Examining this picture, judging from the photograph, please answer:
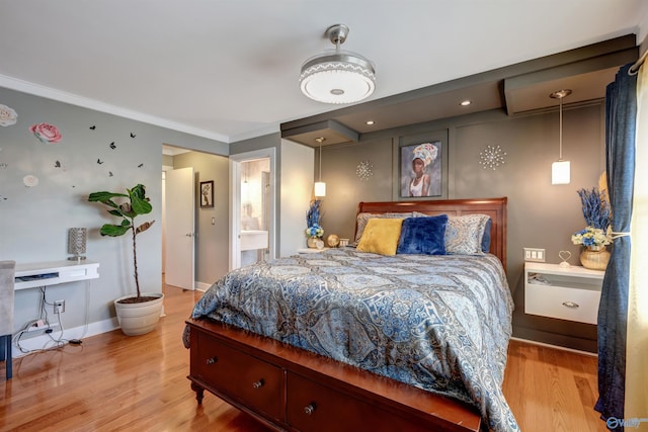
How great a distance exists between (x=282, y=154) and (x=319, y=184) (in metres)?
0.63

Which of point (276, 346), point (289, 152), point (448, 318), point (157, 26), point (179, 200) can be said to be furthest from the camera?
point (179, 200)

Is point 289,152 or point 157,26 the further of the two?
point 289,152

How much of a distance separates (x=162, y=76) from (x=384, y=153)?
2.54 meters

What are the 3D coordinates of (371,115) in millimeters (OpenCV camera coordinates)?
(529, -1127, 3322)

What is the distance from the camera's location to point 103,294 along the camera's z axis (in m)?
3.20

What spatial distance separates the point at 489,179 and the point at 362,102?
61.8 inches

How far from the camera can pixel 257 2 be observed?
169 centimetres

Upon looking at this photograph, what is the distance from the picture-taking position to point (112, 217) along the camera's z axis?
3281mm

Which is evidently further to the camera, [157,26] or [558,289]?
[558,289]

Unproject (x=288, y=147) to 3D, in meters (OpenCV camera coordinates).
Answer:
(-0.49, -0.94, 4.02)

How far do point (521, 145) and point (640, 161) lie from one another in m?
1.29

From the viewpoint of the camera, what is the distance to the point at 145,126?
354cm

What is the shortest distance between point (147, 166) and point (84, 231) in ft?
3.28

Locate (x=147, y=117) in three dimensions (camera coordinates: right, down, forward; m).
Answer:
(-2.10, -1.17, 3.52)

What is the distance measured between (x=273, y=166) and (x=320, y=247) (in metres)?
1.28

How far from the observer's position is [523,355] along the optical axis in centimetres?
264

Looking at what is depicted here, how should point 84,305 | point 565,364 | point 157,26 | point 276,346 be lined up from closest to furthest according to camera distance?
point 276,346, point 157,26, point 565,364, point 84,305

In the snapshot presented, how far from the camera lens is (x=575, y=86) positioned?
234 cm

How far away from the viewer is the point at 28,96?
2699 millimetres

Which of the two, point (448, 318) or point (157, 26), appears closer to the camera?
point (448, 318)

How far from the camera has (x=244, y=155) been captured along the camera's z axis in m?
4.29

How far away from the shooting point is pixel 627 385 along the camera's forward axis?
1.64 m
